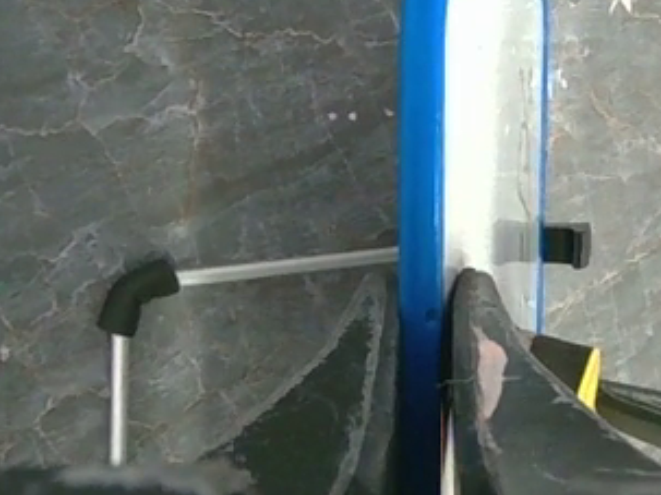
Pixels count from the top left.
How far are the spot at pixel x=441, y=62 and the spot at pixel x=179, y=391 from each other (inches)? 7.7 in
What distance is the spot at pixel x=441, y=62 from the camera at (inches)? 4.7 in
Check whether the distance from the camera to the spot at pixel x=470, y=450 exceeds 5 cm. yes
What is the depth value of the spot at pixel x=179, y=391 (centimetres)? 29.5 cm
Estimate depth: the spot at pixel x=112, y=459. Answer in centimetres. 29.0 cm
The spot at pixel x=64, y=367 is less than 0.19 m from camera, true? no
